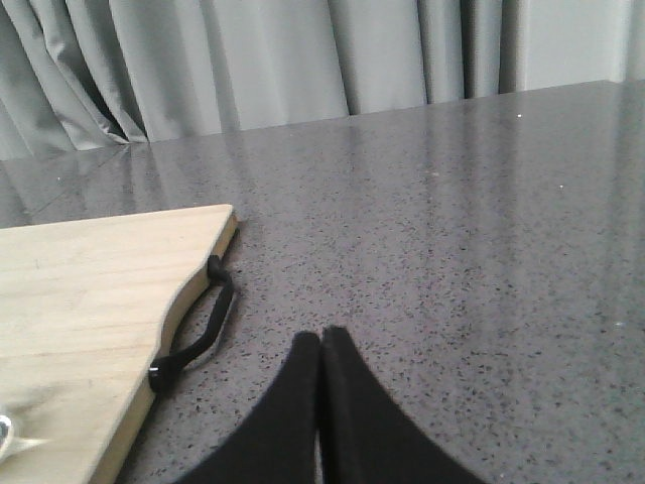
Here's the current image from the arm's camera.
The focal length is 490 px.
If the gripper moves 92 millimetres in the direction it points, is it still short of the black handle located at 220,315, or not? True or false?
true

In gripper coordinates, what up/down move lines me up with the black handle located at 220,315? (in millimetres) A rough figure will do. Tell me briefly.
Move the gripper 66 millimetres down.

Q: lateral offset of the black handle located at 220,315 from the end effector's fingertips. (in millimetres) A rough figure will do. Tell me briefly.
Should be 56 millimetres to the left.

